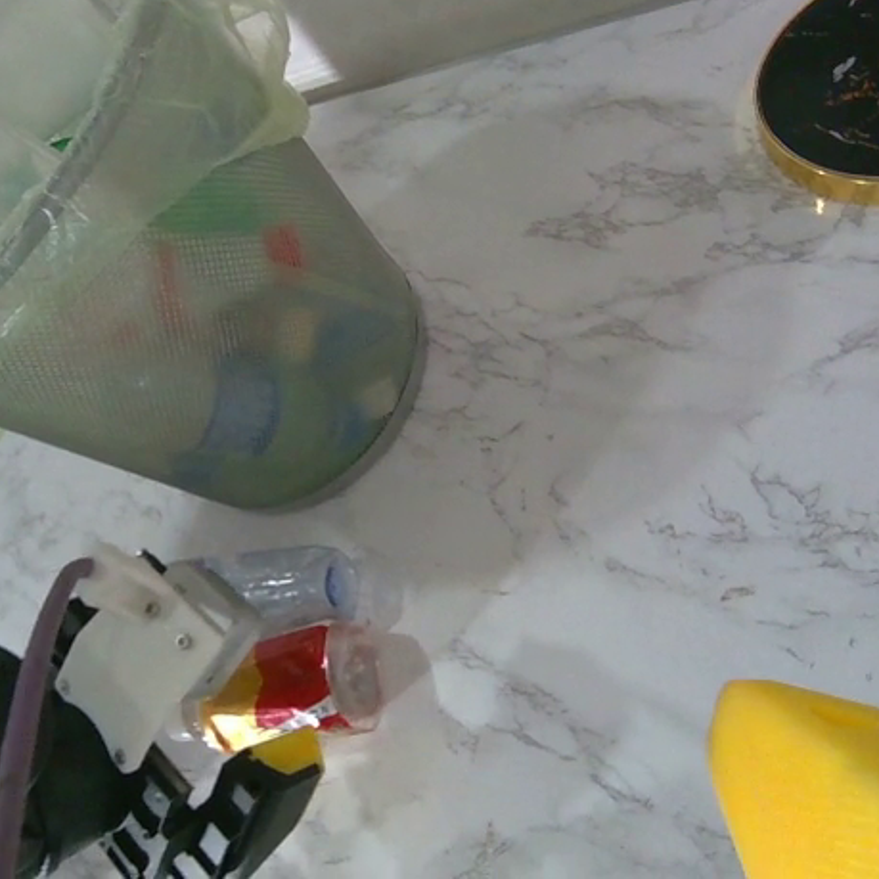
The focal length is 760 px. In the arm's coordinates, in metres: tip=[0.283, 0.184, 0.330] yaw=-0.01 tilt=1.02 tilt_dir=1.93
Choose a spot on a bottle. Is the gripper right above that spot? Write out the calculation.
Bottle: at (299, 586)
Spot straight below the gripper: (714, 794)
Gap right in the image: about -0.196 m
Gap up in the image: about 0.111 m
Image right, in the arm's axes = (cos(yaw), sin(yaw)) = (cos(-0.01), sin(-0.01)) = (1.000, -0.010)
Image up, in the arm's axes = (-sin(yaw), cos(yaw)) = (0.010, 1.000)
Move = gap right * image right + gap up * image up = -0.196 * (1.000, -0.010) + 0.111 * (0.010, 1.000) = (-0.195, 0.113) m
Goal = tip + move = (0.283, 0.184) + (-0.195, 0.113) = (0.088, 0.297) m
Length of the move = sqrt((-0.195)^2 + 0.113^2) = 0.225 m
Lined up (within 0.02 m)? 0.225 >= 0.02, so no
